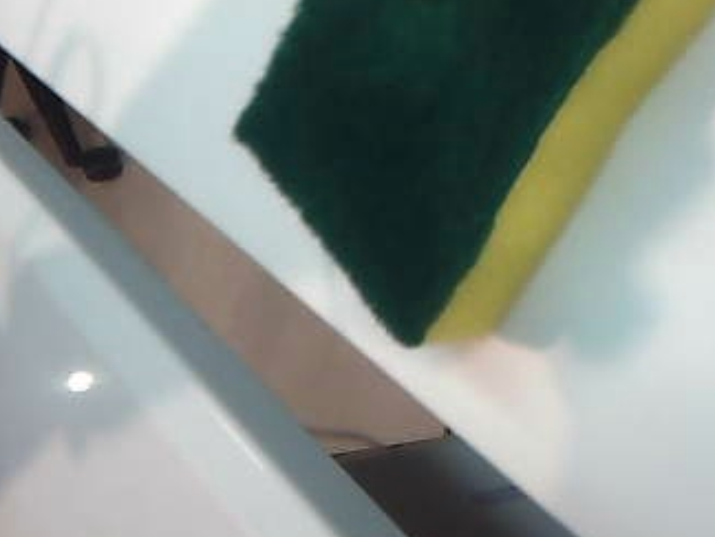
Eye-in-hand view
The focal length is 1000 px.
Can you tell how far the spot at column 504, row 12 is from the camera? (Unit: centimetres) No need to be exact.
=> ~17 cm
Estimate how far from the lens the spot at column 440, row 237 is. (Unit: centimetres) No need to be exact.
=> ~18 cm
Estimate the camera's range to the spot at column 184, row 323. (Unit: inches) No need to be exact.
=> ~13 in
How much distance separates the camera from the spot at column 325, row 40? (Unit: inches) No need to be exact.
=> ~8 in
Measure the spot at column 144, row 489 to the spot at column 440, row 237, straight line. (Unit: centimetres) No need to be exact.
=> ~18 cm
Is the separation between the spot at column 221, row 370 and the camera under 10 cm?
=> no
